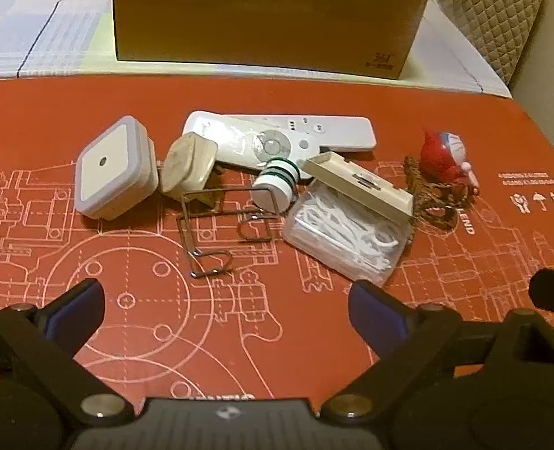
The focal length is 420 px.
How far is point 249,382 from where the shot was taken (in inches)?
9.95

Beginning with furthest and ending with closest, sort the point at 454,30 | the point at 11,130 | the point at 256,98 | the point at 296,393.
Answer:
the point at 454,30 → the point at 256,98 → the point at 11,130 → the point at 296,393

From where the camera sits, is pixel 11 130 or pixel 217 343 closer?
pixel 217 343

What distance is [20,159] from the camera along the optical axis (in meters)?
0.316

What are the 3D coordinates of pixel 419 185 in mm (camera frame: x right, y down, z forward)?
(133, -34, 378)

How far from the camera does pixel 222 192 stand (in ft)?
1.113

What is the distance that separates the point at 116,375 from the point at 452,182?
0.317 meters

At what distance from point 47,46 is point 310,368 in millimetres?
446

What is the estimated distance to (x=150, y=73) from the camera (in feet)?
1.365

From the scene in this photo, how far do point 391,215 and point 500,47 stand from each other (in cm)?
90.3

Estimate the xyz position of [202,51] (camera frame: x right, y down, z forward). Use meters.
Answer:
(-0.078, -0.187, 0.425)

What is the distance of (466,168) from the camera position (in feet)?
1.158

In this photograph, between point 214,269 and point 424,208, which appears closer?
point 214,269

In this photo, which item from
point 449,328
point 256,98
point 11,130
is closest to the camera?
point 449,328

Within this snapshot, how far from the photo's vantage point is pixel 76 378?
0.066m

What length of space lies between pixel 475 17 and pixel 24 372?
1062mm

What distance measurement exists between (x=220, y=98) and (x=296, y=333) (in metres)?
0.252

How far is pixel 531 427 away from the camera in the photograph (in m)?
0.053

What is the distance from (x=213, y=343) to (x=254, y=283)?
0.178 feet

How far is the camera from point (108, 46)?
0.432 metres

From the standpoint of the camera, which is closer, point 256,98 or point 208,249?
point 208,249

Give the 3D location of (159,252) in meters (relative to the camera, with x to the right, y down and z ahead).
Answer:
(-0.084, 0.020, 0.295)

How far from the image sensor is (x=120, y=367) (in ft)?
0.786
